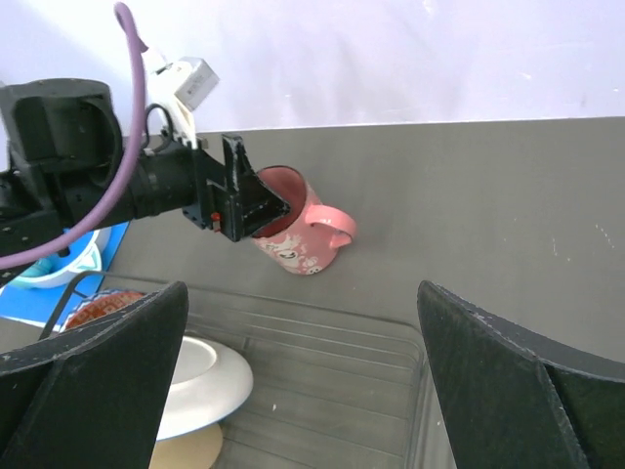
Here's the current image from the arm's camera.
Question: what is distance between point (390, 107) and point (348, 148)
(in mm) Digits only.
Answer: 79

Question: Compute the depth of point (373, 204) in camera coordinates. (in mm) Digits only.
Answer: 495

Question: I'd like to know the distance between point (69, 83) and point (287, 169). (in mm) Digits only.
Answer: 206

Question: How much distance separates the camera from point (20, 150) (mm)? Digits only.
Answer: 255

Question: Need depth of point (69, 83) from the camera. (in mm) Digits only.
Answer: 276

